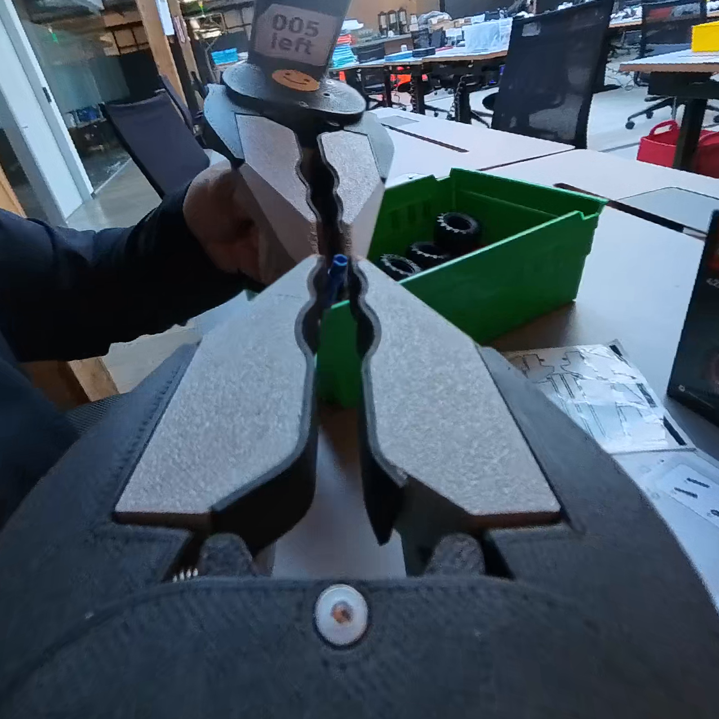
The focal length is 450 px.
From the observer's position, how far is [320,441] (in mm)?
354

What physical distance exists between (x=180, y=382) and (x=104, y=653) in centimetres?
4.5

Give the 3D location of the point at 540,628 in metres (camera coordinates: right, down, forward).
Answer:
(0.019, 0.028, 0.054)

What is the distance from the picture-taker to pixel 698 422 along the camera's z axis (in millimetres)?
324

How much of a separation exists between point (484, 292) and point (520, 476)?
0.32m

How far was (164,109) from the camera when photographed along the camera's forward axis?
1306 millimetres

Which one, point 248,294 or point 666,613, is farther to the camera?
point 248,294

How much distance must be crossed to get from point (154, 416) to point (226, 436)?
0.01 metres

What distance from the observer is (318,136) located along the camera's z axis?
0.20 metres

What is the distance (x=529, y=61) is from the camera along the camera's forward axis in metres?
1.52

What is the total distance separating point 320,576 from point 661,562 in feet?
0.78

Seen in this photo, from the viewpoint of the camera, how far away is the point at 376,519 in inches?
3.28

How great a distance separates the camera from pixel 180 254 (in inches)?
12.83

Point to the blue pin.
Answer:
(336,276)

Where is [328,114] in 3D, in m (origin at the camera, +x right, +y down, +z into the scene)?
(-0.016, -0.120, 0.207)

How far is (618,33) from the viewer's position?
4.27 metres

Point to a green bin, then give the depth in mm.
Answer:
[489,277], 367 mm

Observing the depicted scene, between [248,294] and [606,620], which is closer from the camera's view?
[606,620]
